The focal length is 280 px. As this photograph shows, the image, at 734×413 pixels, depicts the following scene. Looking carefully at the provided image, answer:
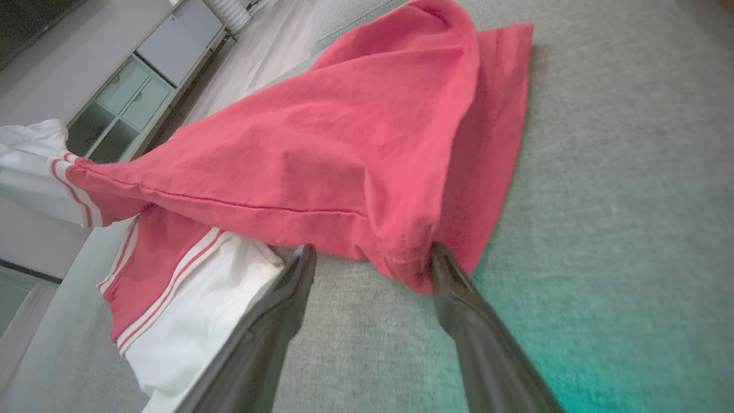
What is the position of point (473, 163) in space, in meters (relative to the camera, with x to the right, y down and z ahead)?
(0.047, -0.029, 0.124)

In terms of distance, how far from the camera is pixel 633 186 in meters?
0.094

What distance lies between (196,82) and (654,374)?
331.0cm

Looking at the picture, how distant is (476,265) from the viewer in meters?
0.109

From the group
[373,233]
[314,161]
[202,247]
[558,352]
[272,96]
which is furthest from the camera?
[202,247]

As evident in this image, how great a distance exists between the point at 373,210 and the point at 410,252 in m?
0.026

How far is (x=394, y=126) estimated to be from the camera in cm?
13.4

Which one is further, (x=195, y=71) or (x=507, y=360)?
(x=195, y=71)

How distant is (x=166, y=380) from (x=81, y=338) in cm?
22.0

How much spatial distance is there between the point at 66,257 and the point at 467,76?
2.522m

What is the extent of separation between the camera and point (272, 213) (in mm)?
142

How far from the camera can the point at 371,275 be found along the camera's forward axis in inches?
5.11

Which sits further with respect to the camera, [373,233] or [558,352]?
[373,233]

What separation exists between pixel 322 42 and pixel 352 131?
43.7cm

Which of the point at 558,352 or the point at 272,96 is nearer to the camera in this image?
the point at 558,352

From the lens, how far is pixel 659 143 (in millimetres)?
95

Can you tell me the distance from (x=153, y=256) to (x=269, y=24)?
270.0 centimetres

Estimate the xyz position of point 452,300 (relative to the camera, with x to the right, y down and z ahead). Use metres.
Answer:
(0.024, 0.021, 0.081)

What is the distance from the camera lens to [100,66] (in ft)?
6.132

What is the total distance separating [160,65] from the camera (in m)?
1.943

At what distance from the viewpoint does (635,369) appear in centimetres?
7.6

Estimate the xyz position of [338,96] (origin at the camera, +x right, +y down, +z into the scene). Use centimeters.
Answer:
(-1.5, -6.9, 14.6)

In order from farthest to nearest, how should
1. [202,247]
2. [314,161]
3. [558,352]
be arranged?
[202,247]
[314,161]
[558,352]
